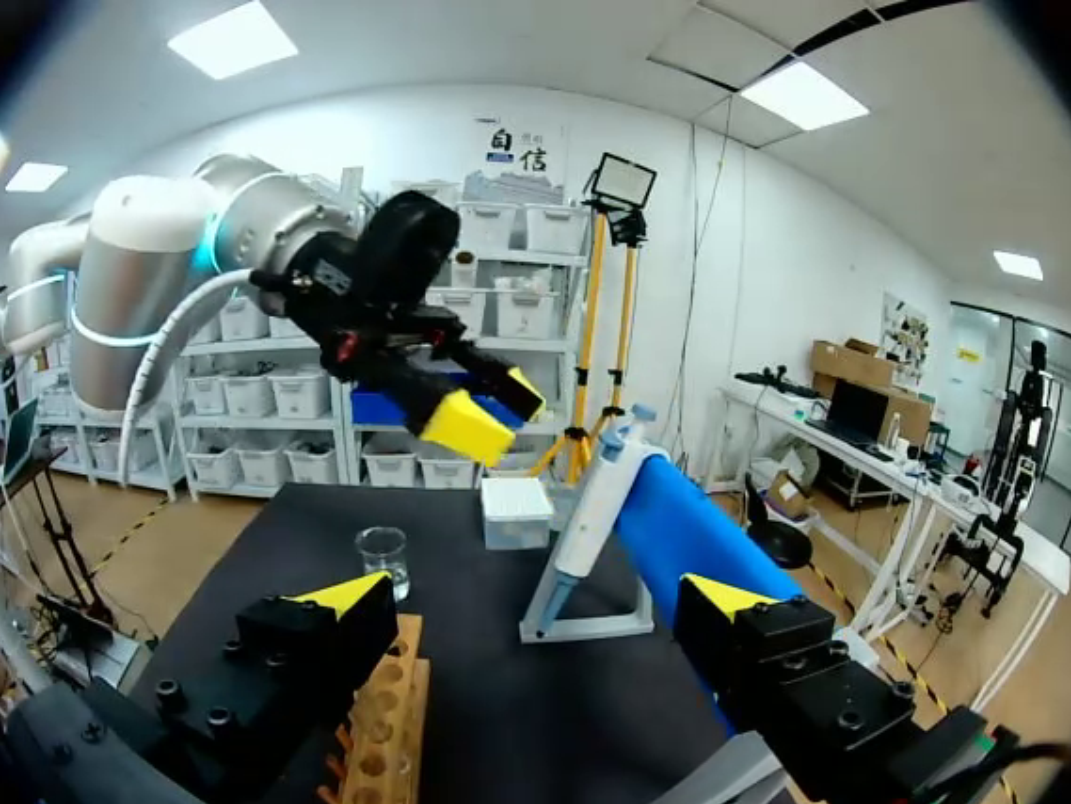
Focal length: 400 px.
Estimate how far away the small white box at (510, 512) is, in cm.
60.0
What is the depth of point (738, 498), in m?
2.539
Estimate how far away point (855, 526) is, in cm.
212.1
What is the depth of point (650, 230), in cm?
221.0
